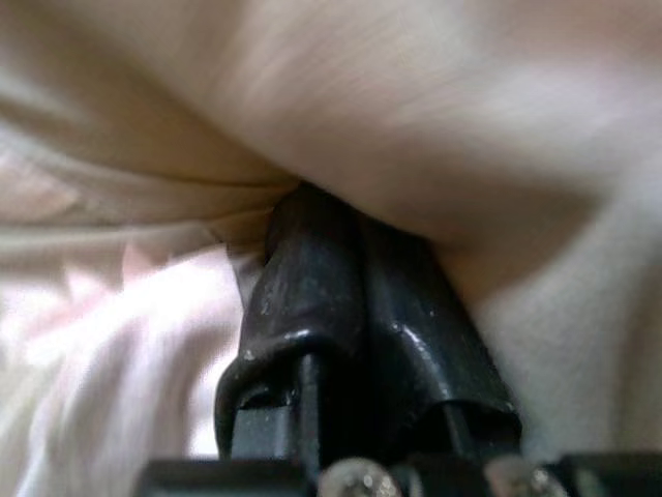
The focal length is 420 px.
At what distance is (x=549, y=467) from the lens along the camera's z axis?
0.176ft

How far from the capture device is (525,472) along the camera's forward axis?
5.4 cm

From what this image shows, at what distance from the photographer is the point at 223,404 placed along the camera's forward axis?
0.062 meters

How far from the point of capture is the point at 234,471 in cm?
4.8

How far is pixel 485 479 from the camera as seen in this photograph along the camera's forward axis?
0.053 m

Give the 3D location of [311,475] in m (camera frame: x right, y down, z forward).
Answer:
(-0.003, 0.029, 0.052)

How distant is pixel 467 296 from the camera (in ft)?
0.197

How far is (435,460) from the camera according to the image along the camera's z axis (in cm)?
5.9

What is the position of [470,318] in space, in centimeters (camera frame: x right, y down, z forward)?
(1.9, 1.0, 5.7)

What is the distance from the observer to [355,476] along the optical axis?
0.176ft

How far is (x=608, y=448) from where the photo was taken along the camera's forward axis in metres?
0.059

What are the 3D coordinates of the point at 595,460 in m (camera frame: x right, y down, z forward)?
(0.032, 0.027, 0.051)
